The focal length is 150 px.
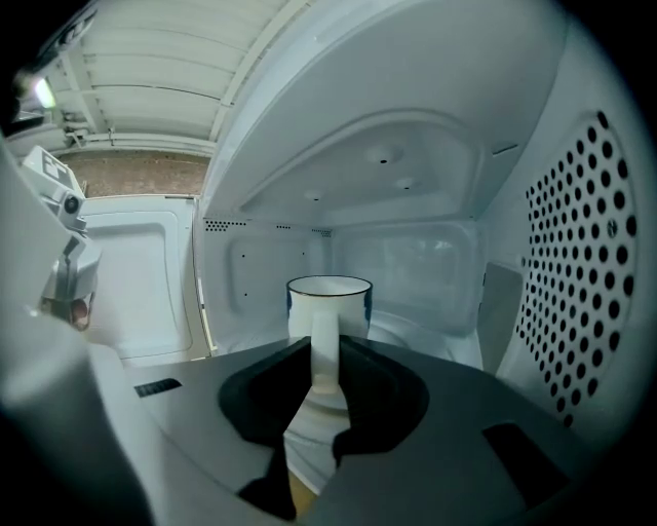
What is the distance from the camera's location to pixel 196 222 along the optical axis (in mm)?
170

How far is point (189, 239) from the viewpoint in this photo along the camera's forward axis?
0.545 ft

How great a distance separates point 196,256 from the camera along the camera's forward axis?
172mm

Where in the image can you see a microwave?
[575,257]

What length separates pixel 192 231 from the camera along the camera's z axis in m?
0.17

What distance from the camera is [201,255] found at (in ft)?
0.60

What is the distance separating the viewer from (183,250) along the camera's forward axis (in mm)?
161

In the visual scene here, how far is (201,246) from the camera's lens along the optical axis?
0.18m

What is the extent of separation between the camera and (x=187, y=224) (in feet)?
0.53
